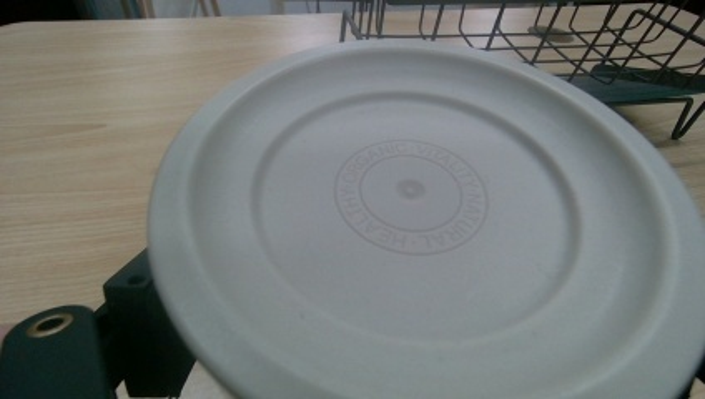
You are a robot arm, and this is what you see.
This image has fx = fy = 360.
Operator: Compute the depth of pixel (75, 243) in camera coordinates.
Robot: ~6.6 in
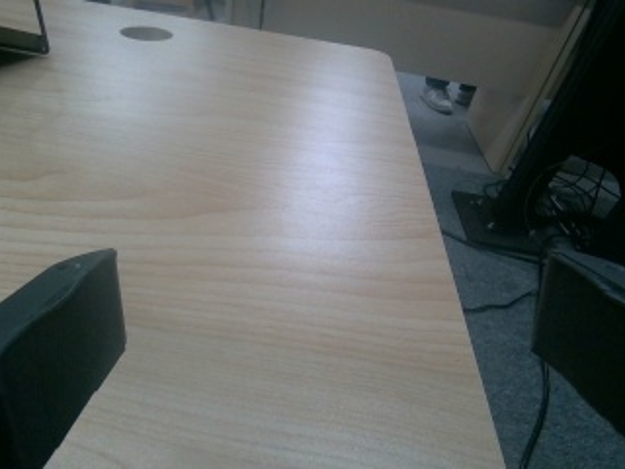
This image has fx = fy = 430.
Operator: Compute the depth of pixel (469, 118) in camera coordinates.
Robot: ~82.7 in
